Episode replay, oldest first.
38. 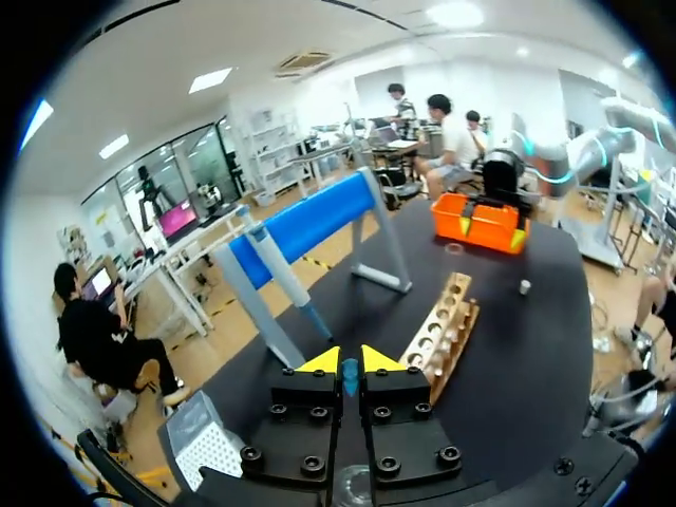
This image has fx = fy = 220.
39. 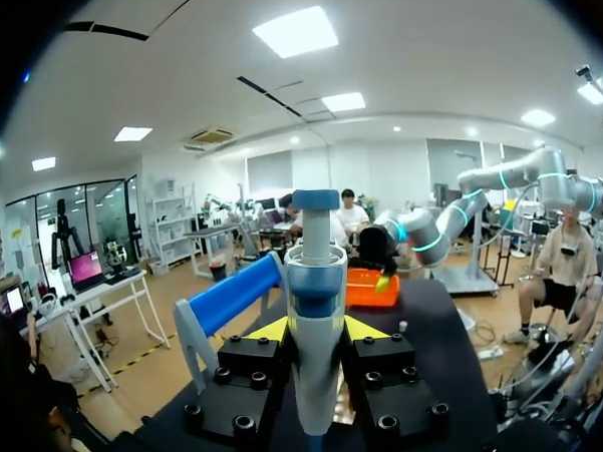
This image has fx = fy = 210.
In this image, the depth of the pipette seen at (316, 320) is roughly 0.077 meters.
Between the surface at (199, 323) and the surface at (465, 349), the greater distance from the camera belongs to the surface at (465, 349).
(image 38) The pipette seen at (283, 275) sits 0.263 meters from the camera.
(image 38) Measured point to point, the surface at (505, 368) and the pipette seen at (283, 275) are 0.388 meters apart.
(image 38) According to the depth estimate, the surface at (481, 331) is 0.364 meters from the camera.
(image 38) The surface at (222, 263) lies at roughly 0.235 meters from the camera.
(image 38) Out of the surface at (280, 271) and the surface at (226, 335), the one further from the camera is the surface at (226, 335).
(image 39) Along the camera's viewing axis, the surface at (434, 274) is 2.283 meters out.
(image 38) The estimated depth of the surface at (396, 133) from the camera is 2.565 meters.
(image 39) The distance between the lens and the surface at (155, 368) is 1.138 meters.
